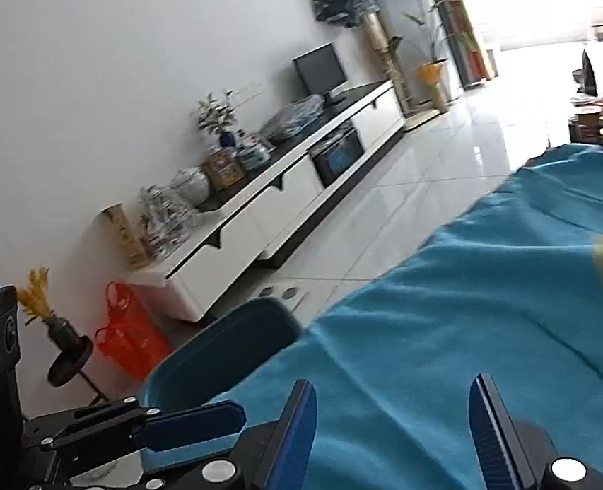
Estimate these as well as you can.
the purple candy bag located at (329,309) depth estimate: not in the image
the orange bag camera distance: 1.6 m
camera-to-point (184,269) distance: 1.6 m
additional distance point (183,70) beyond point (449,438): 1.8 m
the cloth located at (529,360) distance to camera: 0.2 m
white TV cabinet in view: yes
